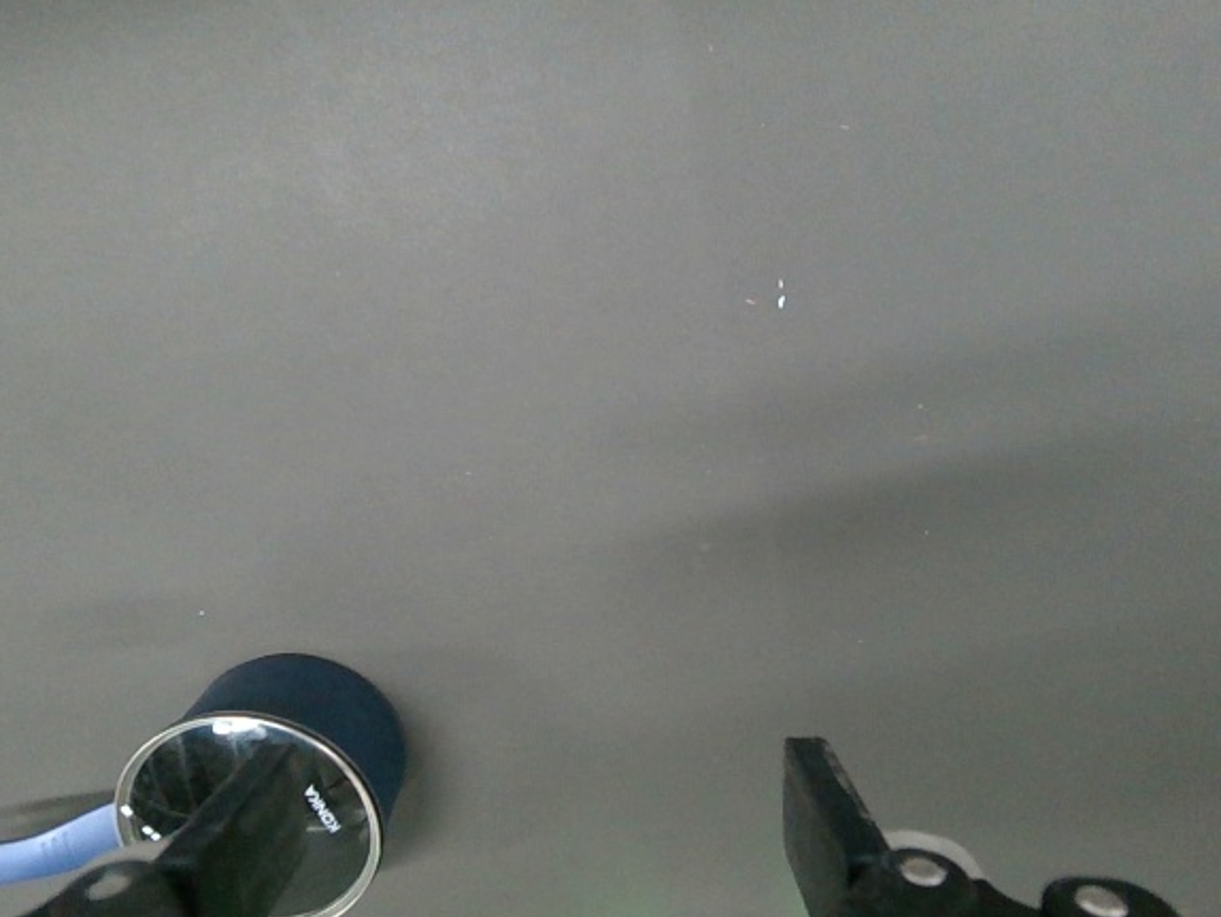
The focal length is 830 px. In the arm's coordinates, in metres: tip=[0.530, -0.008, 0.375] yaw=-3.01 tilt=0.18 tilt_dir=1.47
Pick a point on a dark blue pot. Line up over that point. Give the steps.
Dark blue pot: pixel (326, 707)
Going straight down, the gripper lands at: (605, 424)
Gap right in the picture ≈ -0.186 m
Gap up in the picture ≈ -0.179 m
Picture right, in the arm's axes = (cos(yaw), sin(yaw)) = (cos(-3.01), sin(-3.01)) = (-0.991, -0.131)
Picture up, in the arm's axes = (-sin(yaw), cos(yaw)) = (0.131, -0.991)
Move = gap right * picture right + gap up * picture up = -0.186 * (-0.991, -0.131) + (-0.179) * (0.131, -0.991) = (0.161, 0.202) m
New position = tip + move = (0.530, -0.008) + (0.161, 0.202) = (0.691, 0.194) m
Length of the move = sqrt(0.161^2 + 0.202^2) = 0.258 m
Already lined up (within 0.02 m)? 0.258 >= 0.02, so no
